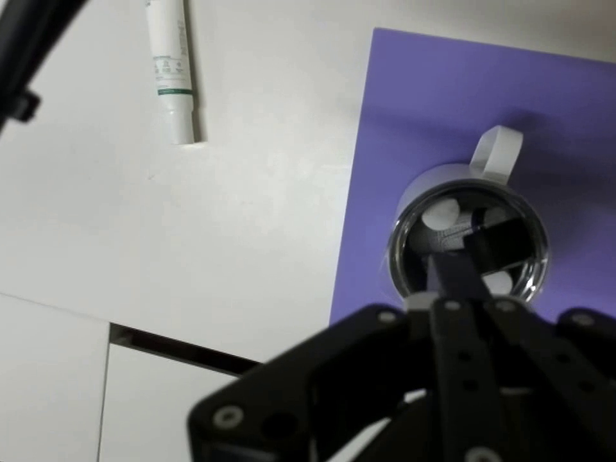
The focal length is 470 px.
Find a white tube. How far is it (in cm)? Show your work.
Pixel: (176, 79)
Endpoints: (155, 73), (189, 69)
Apparent span = sqrt((189 - 155)**2 + (73 - 69)**2) = 34 px
Physical span ~ 2.3 cm
Distance from the camera = focal length * physical span / apparent span = 470 * 2.3 / 34 = 31.8 cm
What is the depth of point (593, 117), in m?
0.320
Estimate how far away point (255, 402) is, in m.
0.090
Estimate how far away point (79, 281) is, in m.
0.394
